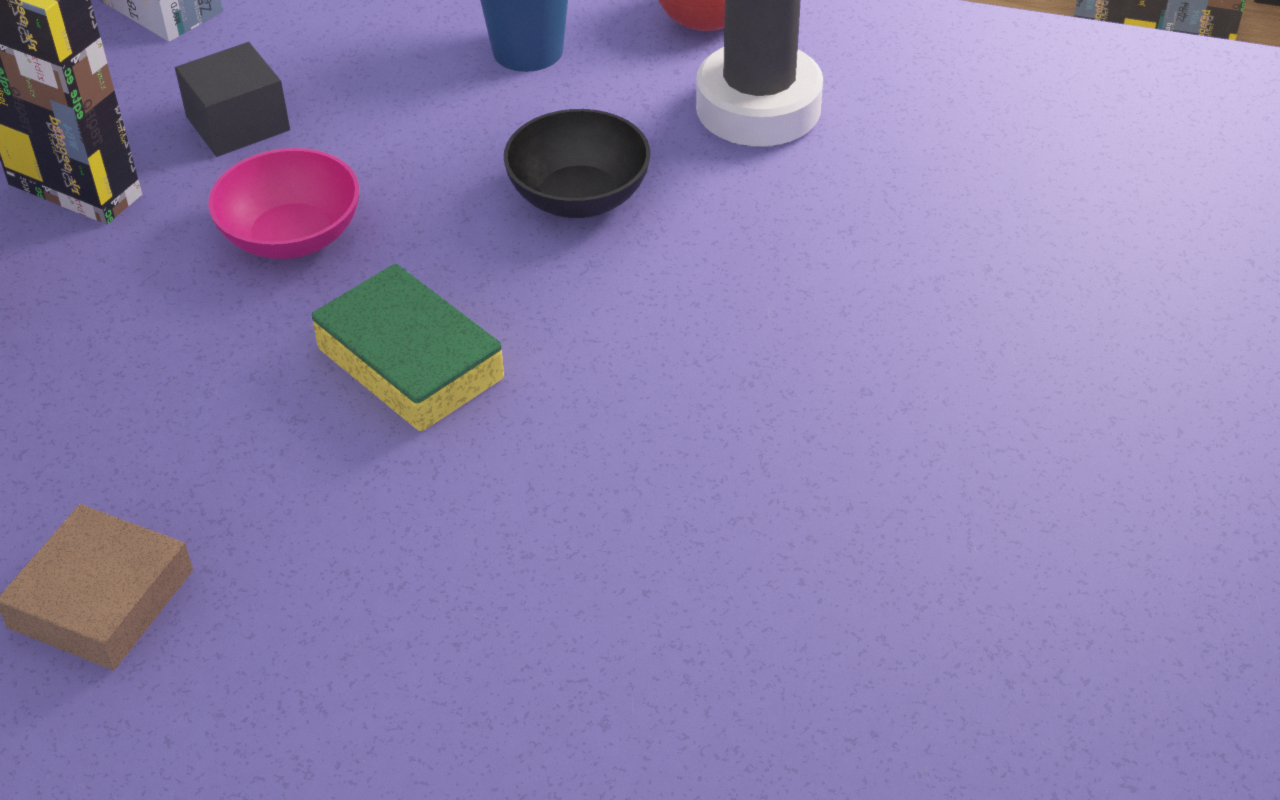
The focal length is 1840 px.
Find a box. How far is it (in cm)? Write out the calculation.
Location: (95, 586)
Endpoints: (48, 644), (140, 526)
Size in the image = sqrt((140 - 48)^2 + (644 - 526)^2) = 150 px
True size: about 8.5 cm
Distance = focal length * true size / size in the image = 1840 * 8.5 / 150 = 104.3 cm
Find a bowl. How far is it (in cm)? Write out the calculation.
Location: (285, 202)
Endpoints: (208, 203), (357, 203)
Size in the image = 357 - 208 = 149 px
True size: about 10.3 cm
Distance = focal length * true size / size in the image = 1840 * 10.3 / 149 = 127.2 cm
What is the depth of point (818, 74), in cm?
137.6
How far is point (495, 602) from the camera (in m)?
1.077
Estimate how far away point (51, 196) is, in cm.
133.1
